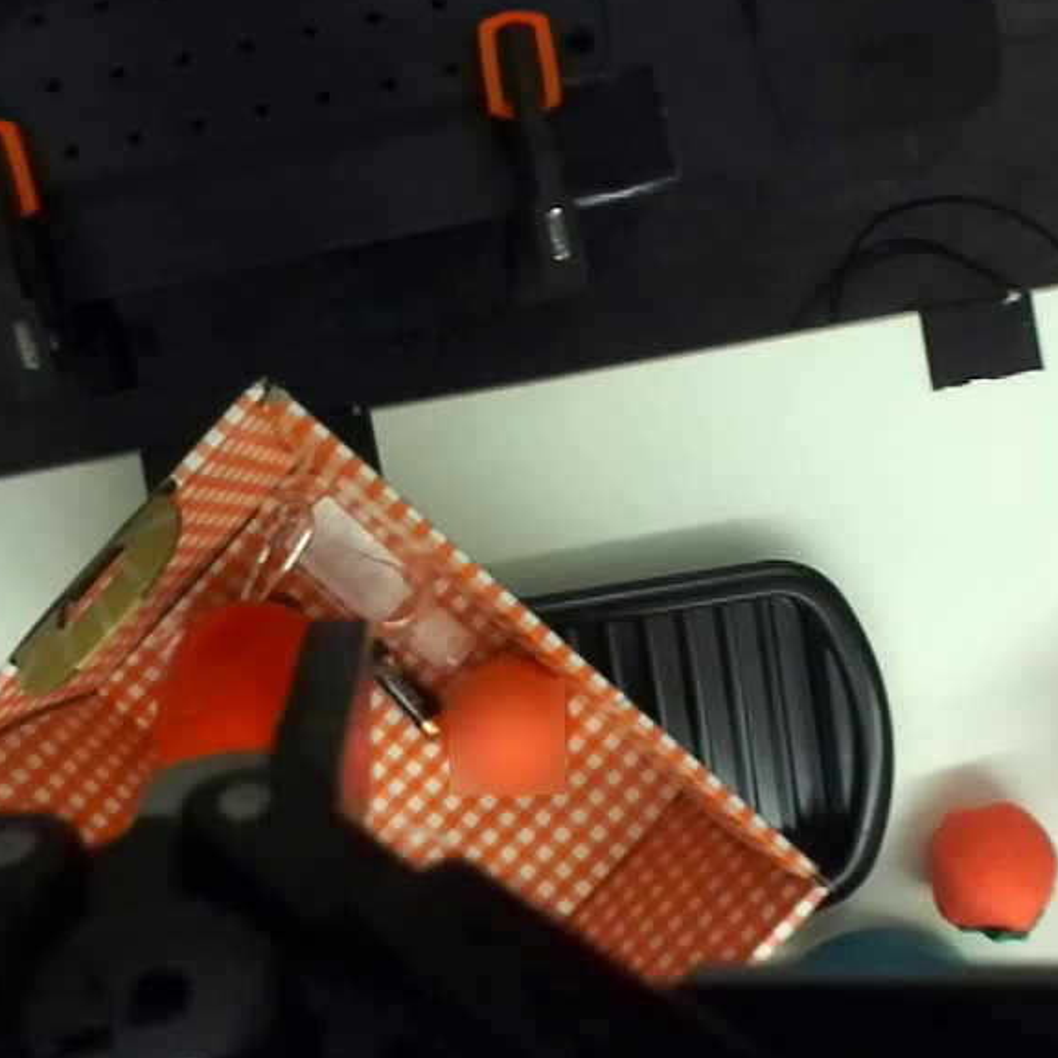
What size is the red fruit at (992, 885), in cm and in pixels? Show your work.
Actual span ≈ 5.3 cm
Endpoints: (992, 805), (992, 935)
Span in the image = 935 − 805 = 130 px
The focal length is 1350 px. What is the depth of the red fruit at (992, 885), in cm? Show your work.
Distance from the camera = focal length × actual span / span in the image = 1350 × 5.3 / 130 = 55.0 cm
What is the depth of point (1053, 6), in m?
1.337
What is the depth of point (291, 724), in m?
0.131
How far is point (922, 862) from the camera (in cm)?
60.4
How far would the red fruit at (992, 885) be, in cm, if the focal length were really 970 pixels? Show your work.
Distance from the camera = focal length × actual span / span in the image = 970 × 5.3 / 130 = 39.5 cm
